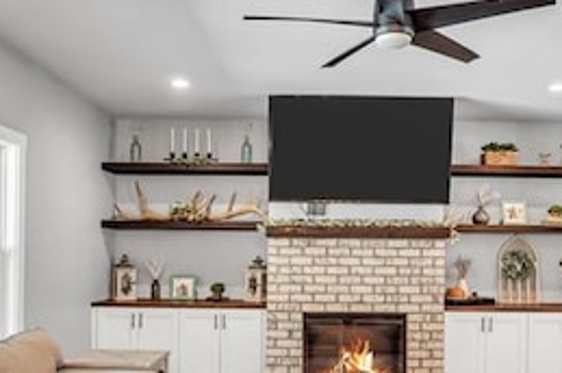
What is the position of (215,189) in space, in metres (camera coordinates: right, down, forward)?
(-0.60, 0.06, 5.66)

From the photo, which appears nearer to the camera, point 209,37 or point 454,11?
point 454,11

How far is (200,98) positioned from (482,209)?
2701mm

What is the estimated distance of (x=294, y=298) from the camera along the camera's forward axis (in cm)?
488

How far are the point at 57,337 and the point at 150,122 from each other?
223 cm

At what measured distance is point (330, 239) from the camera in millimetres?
4926

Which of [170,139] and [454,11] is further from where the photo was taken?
[170,139]

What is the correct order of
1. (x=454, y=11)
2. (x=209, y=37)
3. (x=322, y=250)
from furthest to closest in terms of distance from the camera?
1. (x=322, y=250)
2. (x=209, y=37)
3. (x=454, y=11)

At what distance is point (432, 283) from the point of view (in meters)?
4.85

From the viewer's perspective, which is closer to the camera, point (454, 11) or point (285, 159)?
point (454, 11)

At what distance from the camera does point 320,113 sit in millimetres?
4995

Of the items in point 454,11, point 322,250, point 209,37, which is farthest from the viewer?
point 322,250

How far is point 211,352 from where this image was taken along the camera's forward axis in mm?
4920

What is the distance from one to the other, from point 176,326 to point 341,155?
2009mm

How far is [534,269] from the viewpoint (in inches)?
211

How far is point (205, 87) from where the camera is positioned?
4.74 metres

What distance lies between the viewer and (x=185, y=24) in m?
3.50

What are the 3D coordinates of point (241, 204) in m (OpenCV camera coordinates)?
(-0.35, 0.20, 5.62)

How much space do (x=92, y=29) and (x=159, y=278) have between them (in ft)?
8.79

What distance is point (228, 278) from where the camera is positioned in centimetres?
556

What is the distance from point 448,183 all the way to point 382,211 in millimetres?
599

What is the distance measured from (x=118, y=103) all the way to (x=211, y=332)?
83.1 inches

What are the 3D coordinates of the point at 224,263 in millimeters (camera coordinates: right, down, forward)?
(-519, 756, 5587)
